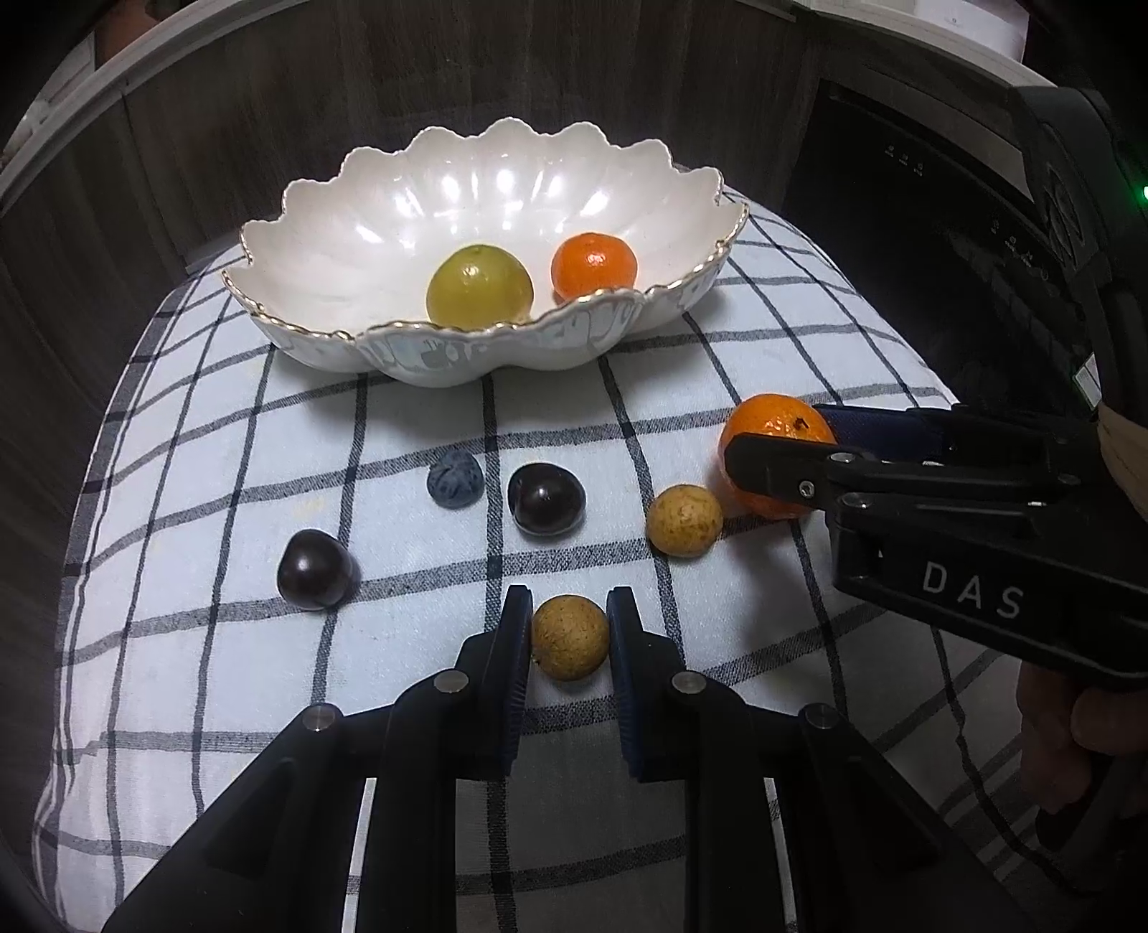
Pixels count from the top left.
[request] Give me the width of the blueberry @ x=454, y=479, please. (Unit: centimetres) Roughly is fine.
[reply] 2 centimetres.
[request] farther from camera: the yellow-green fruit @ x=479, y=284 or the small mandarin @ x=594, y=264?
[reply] The small mandarin.
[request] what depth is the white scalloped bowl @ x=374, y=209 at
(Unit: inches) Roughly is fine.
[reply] 10 inches.
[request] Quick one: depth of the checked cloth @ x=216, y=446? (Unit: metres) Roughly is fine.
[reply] 0.17 metres.
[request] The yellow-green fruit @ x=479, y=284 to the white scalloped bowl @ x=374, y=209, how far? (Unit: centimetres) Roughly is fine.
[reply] 18 centimetres.
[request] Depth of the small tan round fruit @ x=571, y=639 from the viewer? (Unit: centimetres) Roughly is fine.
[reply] 10 centimetres.
